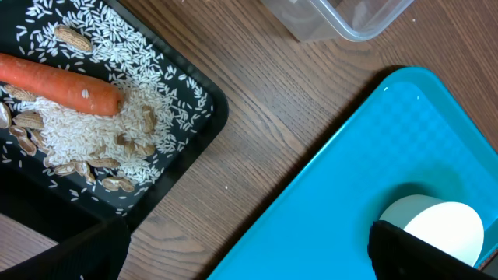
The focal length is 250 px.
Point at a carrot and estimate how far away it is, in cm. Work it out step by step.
Pixel: (63, 85)
Opposite edges: (54, 101), (62, 70)
Apparent size = sqrt((62 - 54)^2 + (101 - 70)^2) = 32 px
Real size: about 2.6 cm
Depth = focal length * real size / apparent size = 250 * 2.6 / 32 = 20.3 cm
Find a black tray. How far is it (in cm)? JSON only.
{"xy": [33, 204], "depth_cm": 22.0}
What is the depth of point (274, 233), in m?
0.292
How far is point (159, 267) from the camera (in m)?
0.278
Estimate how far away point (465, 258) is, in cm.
28.7
